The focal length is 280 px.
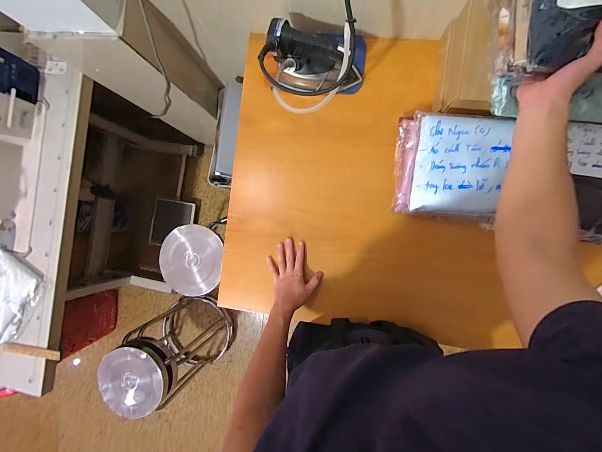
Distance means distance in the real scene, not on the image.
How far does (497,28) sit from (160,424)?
2.015 m

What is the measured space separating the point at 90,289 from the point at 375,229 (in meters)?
1.393

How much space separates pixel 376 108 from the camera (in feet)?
2.359

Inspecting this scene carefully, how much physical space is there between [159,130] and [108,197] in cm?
45.0

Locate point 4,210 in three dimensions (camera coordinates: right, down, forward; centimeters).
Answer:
(-91.0, -4.8, 85.3)

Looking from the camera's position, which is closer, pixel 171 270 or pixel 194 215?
pixel 171 270

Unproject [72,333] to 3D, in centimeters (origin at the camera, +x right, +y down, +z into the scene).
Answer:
(-102.6, 48.2, 124.7)

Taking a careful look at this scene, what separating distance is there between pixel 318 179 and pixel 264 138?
0.585 feet

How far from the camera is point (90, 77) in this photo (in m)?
0.852

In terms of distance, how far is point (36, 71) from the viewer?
2.716ft

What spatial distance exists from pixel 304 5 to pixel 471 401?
0.787 m

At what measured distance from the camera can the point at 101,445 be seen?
4.779 feet

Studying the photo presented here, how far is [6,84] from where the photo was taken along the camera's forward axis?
755 millimetres

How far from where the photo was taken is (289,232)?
73.4 cm

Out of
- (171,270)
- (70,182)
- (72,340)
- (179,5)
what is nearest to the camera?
(179,5)

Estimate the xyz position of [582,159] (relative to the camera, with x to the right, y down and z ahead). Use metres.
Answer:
(0.543, -0.128, 0.536)

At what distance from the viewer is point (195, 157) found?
151.9 cm

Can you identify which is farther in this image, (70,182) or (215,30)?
(70,182)

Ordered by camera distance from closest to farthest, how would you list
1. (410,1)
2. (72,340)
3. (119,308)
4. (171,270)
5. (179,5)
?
(410,1)
(179,5)
(171,270)
(72,340)
(119,308)

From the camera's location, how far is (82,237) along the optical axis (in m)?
1.290

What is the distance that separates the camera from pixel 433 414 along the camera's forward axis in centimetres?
25.6

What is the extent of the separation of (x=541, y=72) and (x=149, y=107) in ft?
3.886
